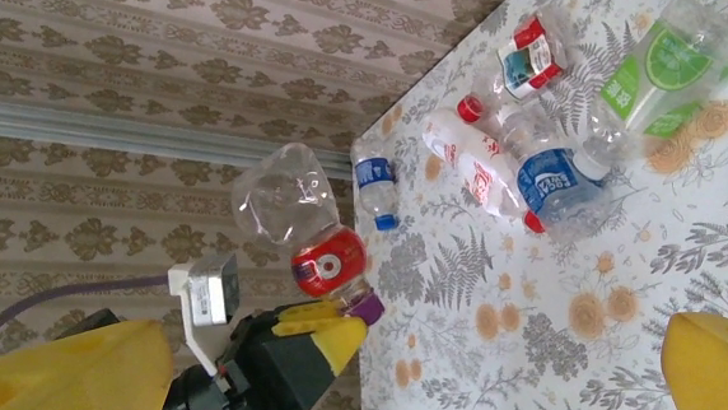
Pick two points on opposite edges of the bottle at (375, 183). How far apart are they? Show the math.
True size ≈ 5.5 cm
Opposite edges: (358, 187), (392, 180)
Size in pixels = √((392 − 358)² + (187 − 180)²) = 35 px
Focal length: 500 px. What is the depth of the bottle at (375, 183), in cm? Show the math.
Depth = focal length × true size ÷ size in pixels = 500 × 5.5 ÷ 35 = 78.6 cm
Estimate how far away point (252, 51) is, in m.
0.71
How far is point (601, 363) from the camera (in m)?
0.44
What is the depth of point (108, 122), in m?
0.83
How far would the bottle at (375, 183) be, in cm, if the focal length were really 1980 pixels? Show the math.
Depth = focal length × true size ÷ size in pixels = 1980 × 5.5 ÷ 35 = 311.1 cm
